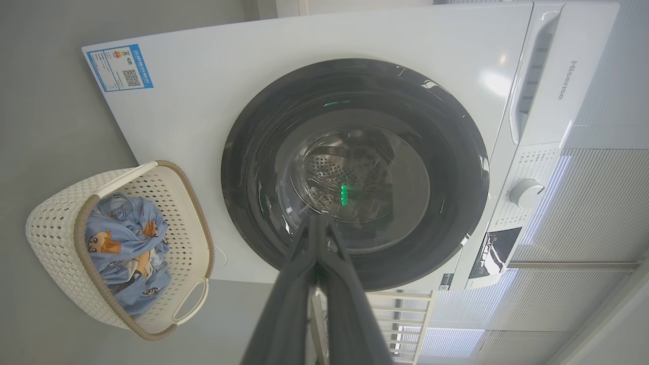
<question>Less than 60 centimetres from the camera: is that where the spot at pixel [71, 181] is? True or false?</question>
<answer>True.</answer>
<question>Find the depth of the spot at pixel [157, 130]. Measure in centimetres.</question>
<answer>~45.9 centimetres.</answer>
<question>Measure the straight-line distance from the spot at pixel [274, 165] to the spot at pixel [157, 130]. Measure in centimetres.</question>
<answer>~22.6 centimetres.</answer>
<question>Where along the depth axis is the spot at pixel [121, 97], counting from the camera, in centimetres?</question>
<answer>~43.4 centimetres.</answer>
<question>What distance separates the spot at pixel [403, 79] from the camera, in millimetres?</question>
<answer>~335 millimetres.</answer>
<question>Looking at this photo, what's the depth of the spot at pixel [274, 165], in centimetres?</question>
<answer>~46.0 centimetres.</answer>
